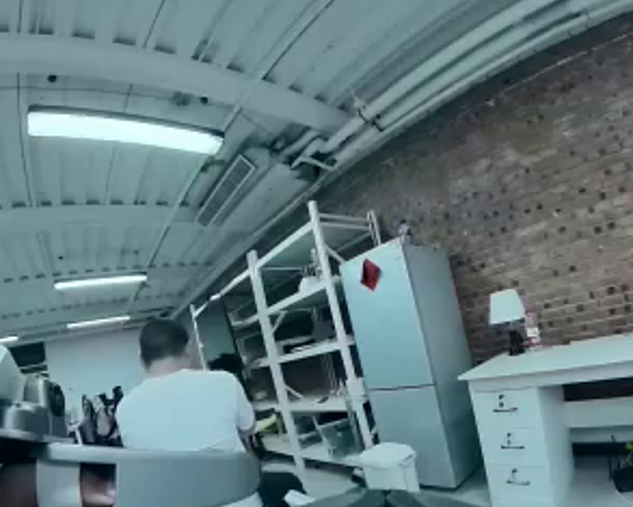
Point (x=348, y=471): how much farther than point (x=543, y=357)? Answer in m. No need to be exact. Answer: The depth gap between point (x=543, y=357) and the farther point (x=348, y=471) is 0.9 m.
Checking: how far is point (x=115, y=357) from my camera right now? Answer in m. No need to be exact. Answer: Point (x=115, y=357) is at a depth of 5.2 m.
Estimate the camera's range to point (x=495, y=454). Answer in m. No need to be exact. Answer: Point (x=495, y=454) has a depth from the camera of 1.2 m.
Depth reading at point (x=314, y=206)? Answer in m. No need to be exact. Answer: From the lens, point (x=314, y=206) is about 2.4 m away.
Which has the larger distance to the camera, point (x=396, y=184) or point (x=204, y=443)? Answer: From the camera's viewpoint, the farther of point (x=396, y=184) and point (x=204, y=443) is point (x=396, y=184).
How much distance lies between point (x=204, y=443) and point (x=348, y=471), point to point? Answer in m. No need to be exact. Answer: The vector from point (x=204, y=443) to point (x=348, y=471) has a length of 1.7 m.
